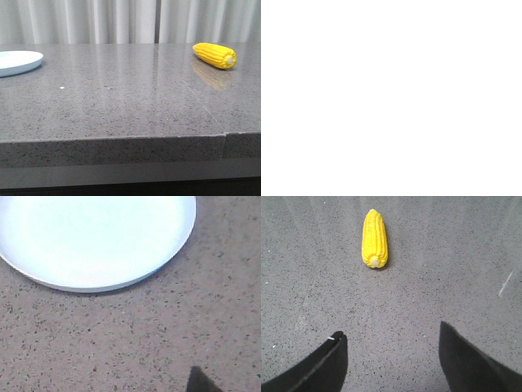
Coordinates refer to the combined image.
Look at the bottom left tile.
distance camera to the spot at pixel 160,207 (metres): 0.388
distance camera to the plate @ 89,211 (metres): 0.385
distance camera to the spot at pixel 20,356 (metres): 0.298
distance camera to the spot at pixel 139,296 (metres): 0.333
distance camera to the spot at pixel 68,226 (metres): 0.374
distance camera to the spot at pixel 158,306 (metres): 0.329
